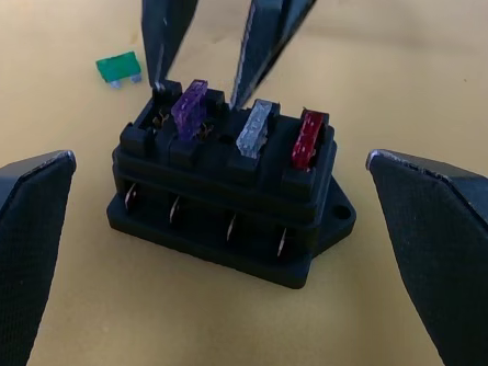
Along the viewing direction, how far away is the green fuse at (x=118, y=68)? 20 cm
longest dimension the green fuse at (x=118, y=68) 2 cm
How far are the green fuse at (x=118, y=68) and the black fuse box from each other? 10 cm
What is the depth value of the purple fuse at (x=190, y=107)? 13 cm
